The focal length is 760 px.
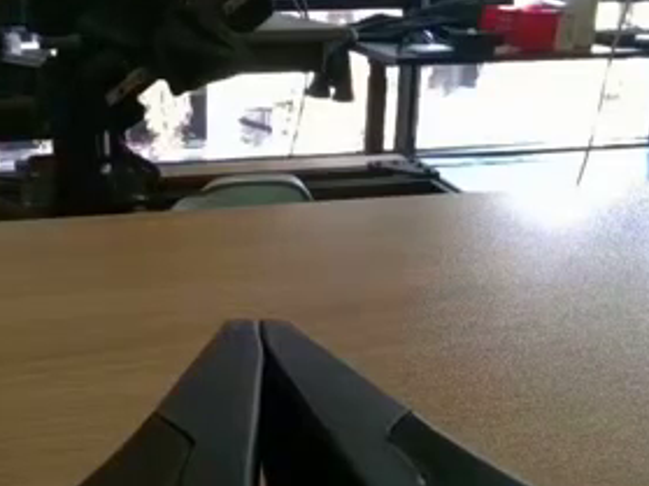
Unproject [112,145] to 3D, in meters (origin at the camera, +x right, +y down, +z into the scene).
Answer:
(-0.215, -0.099, 0.740)

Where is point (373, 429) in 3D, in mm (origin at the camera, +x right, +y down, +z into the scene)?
(4, 17, 73)

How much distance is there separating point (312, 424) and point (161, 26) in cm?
56.3

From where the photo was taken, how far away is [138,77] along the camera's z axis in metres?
0.614

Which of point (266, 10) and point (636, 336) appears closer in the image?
point (636, 336)

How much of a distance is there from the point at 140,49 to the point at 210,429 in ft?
1.890

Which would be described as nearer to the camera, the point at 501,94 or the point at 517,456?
the point at 517,456

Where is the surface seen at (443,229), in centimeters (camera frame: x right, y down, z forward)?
(4.4, -0.6, 30.7)

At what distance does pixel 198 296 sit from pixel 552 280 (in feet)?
0.389

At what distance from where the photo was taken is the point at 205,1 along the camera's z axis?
0.606m

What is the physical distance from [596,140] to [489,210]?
371.4 centimetres

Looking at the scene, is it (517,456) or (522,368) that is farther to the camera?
(522,368)

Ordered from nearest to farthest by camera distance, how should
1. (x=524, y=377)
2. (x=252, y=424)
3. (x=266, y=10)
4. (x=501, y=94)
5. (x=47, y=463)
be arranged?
(x=252, y=424), (x=47, y=463), (x=524, y=377), (x=266, y=10), (x=501, y=94)

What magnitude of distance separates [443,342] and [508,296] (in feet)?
0.138

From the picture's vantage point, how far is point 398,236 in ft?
0.981

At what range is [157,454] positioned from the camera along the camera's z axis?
6.5 centimetres

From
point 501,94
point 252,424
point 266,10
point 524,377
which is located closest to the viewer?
point 252,424

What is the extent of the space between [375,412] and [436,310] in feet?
0.551

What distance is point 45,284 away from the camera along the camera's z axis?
24.2cm

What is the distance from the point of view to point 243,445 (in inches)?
2.68

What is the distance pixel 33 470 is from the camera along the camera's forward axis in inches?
6.04

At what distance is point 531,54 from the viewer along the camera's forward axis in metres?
2.575

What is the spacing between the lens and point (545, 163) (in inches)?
148.31
